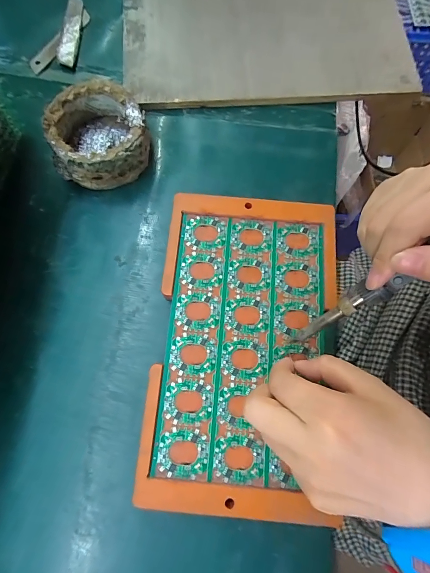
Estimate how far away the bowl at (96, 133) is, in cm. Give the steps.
Edge pixels: (96, 78), (96, 190)
Actual size ~ 10.0 cm
Apparent size = 190 - 78 = 112 px
Focal length ~ 330 px
Distance = focal length * actual size / apparent size = 330 * 10.0 / 112 = 29.5 cm
